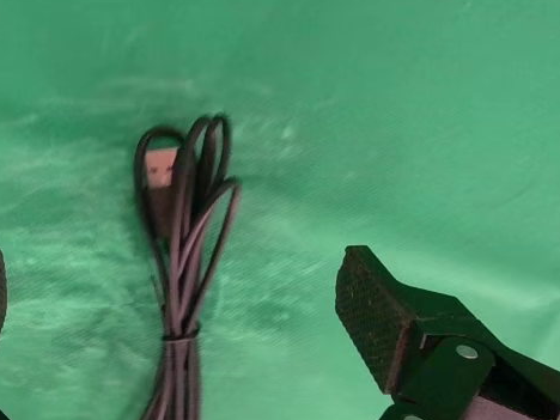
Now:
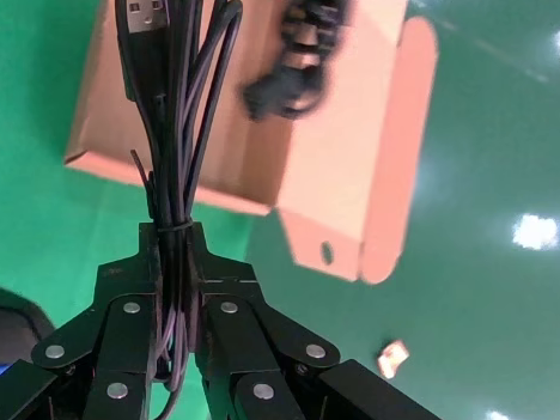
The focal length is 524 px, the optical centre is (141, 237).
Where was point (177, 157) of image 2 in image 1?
moved
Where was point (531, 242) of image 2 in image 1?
out of view
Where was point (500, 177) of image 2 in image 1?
out of view
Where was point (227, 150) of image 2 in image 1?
out of view
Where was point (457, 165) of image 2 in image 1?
out of view
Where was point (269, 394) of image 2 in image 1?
on the gripper
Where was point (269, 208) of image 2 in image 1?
out of view
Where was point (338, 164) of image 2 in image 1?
out of view
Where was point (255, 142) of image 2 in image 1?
out of view
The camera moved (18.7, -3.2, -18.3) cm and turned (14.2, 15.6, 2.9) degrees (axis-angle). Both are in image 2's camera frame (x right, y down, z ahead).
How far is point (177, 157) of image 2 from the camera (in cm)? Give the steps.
Same point in image 1: it moved, so can't triangulate
Estimated depth ≈ 13.6 cm
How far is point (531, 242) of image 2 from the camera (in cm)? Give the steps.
Same point in image 1: out of view, so can't triangulate
Estimated depth ≈ 67.4 cm
